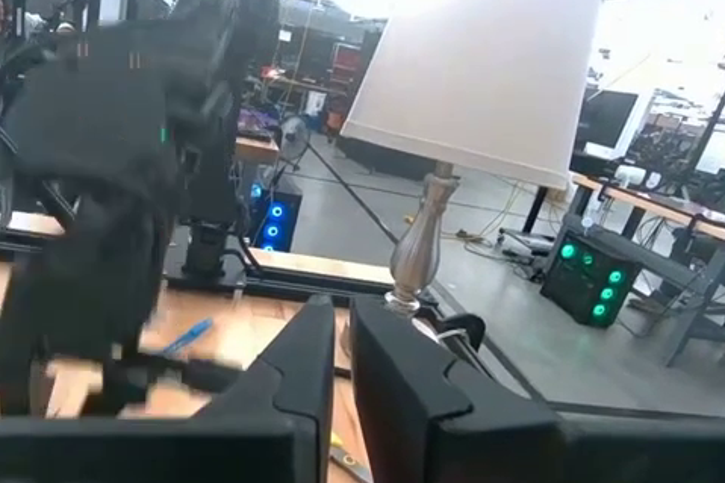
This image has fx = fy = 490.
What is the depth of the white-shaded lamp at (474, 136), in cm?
50.8
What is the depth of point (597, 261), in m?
3.426
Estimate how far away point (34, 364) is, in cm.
25.0
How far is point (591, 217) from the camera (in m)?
3.865
